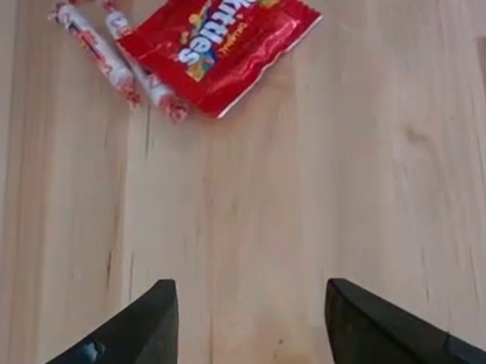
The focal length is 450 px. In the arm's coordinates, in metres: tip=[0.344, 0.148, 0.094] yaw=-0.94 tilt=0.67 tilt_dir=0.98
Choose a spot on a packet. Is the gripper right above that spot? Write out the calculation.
Packet: at (217, 25)
Spot straight below the gripper: (300, 322)
Gap right in the picture ~ -0.035 m
Gap up in the picture ~ 0.151 m
Picture right, in the arm's axes = (cos(yaw), sin(yaw)) = (cos(-0.94), sin(-0.94)) = (0.590, -0.808)
Picture up, in the arm's axes = (-sin(yaw), cos(yaw)) = (0.808, 0.590)
Move = gap right * picture right + gap up * picture up = -0.035 * (0.590, -0.808) + 0.151 * (0.808, 0.590) = (0.101, 0.117) m
Target = tip + move = (0.344, 0.148) + (0.101, 0.117) = (0.445, 0.265) m
Distance to move = sqrt(0.101**2 + 0.117**2) = 0.155 m
Lined up (within 0.02 m)? 0.155 >= 0.02, so no
